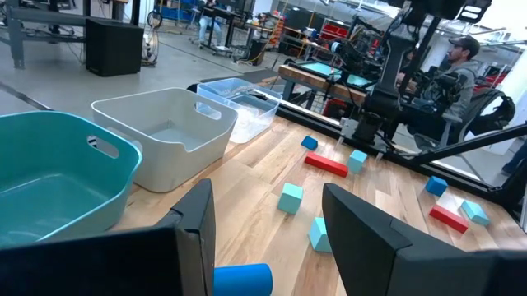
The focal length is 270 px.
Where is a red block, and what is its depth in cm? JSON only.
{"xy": [317, 160], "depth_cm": 54.1}
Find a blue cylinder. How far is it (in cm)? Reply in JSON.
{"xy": [244, 279], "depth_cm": 23.6}
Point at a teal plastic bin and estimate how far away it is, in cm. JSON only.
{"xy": [67, 182], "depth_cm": 30.9}
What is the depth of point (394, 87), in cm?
65.4
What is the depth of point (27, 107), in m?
2.003
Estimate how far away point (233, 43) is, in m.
4.638
